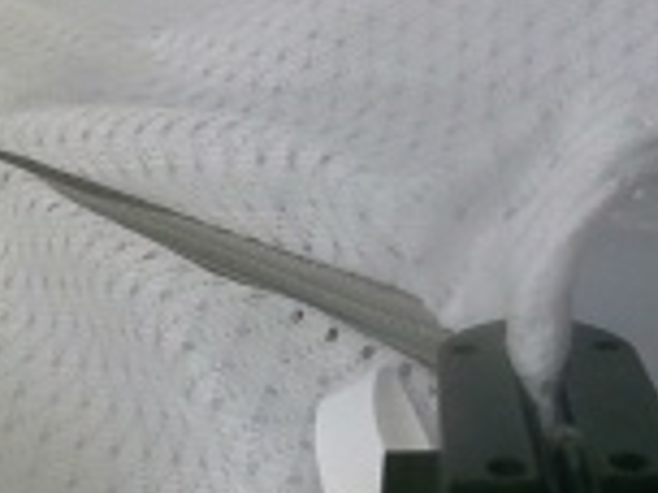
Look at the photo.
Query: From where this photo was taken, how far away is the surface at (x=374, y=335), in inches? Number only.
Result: 6.4
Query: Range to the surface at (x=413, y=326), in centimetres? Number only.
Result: 15.9
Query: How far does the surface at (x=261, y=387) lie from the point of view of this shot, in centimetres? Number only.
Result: 17.1
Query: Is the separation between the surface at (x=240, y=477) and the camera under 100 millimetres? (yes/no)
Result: No
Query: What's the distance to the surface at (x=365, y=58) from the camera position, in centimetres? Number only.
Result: 19.1
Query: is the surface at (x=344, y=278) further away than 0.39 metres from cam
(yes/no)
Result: No
